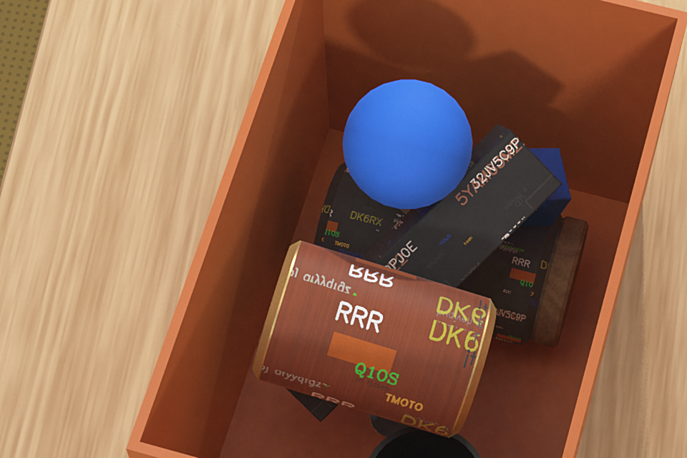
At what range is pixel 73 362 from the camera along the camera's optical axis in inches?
49.00

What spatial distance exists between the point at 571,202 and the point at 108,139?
0.934 feet

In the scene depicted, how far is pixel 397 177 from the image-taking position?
3.517 ft

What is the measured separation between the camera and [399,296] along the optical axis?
1.063 meters

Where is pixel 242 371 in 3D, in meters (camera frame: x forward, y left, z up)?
(1.218, 0.058, -0.082)

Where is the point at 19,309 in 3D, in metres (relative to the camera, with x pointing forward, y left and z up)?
(1.260, 0.191, -0.048)

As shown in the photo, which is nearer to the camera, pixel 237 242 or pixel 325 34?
pixel 237 242

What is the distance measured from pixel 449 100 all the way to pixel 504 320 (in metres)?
0.159

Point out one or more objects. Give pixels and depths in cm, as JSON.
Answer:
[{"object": "can", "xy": [375, 339], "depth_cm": 105.3}]

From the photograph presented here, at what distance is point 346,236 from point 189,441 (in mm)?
154

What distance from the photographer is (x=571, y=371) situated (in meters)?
1.233

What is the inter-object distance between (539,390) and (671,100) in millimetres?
210

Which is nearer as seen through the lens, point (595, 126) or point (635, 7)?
point (635, 7)

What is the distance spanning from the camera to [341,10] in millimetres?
1172

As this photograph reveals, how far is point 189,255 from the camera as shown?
1.273 m

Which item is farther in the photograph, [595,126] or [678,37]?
[595,126]

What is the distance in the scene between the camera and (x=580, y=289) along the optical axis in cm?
125.5

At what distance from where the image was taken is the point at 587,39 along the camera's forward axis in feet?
3.688
